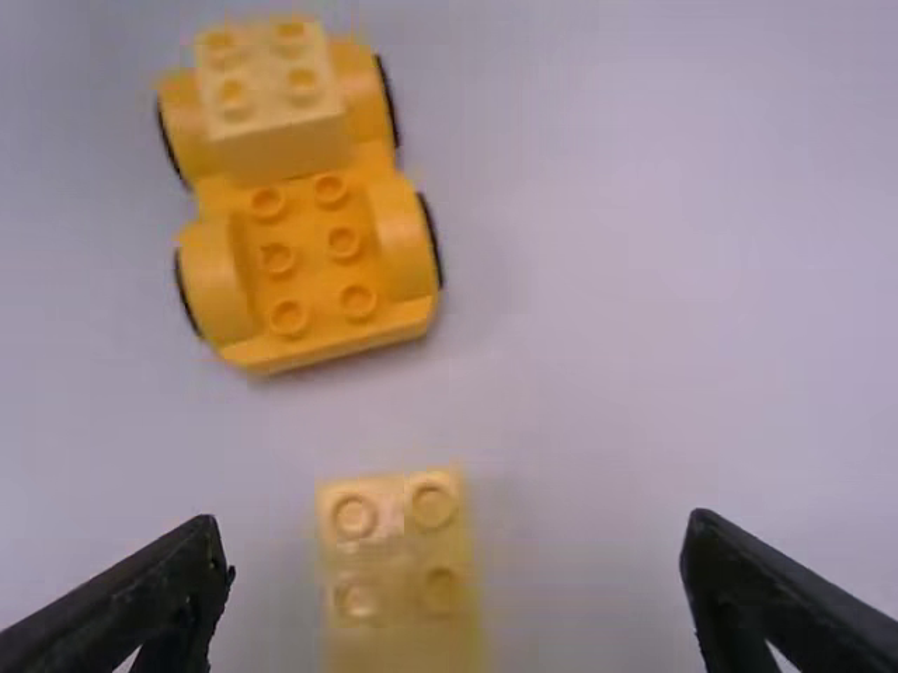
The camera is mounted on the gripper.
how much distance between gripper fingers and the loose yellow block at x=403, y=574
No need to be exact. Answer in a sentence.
The separation between the fingertips and the loose yellow block at x=403, y=574 measures 0.02 m.
